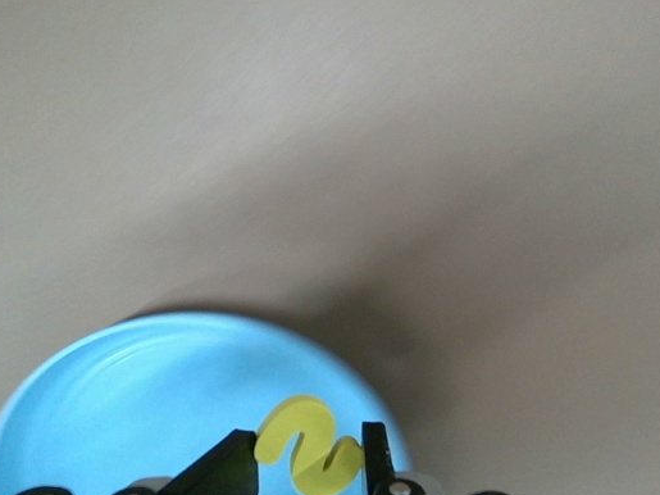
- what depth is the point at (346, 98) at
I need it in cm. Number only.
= 21.8
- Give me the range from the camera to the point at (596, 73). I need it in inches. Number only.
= 8.7
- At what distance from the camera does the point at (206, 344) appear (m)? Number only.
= 0.226
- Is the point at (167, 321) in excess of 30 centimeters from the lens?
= No.
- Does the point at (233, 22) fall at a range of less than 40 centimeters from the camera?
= Yes.
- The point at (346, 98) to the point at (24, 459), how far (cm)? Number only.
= 22.1
